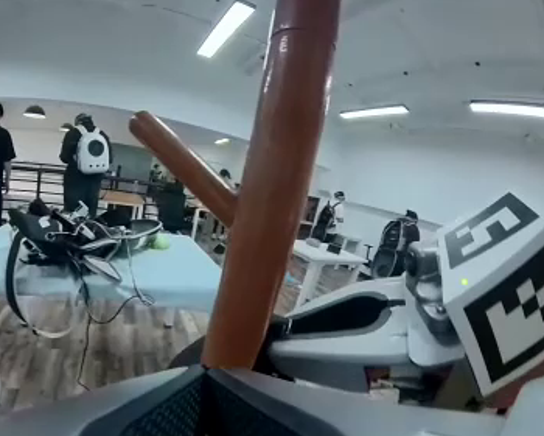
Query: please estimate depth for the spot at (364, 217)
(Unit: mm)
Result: 5173 millimeters.
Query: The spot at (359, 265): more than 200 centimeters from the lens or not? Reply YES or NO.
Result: YES
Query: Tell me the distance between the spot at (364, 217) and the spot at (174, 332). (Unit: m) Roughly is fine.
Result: 4.60 meters or so.
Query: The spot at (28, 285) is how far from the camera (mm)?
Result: Estimated at 490 millimeters.
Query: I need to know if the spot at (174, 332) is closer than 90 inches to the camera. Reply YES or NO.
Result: YES
